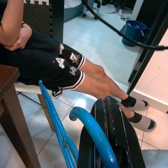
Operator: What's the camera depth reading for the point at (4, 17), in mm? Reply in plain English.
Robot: It's about 486 mm away.
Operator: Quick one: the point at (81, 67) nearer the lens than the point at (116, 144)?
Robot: no
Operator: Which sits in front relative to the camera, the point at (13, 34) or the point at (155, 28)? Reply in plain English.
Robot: The point at (13, 34) is in front.
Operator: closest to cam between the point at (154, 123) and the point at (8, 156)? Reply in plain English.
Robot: The point at (8, 156) is in front.
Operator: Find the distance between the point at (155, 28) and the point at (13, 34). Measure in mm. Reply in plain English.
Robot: Around 929 mm.
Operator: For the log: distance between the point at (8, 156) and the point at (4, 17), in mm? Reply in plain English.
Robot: That's roughly 767 mm.
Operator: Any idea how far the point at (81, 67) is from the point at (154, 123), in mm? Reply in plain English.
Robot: About 720 mm apart.
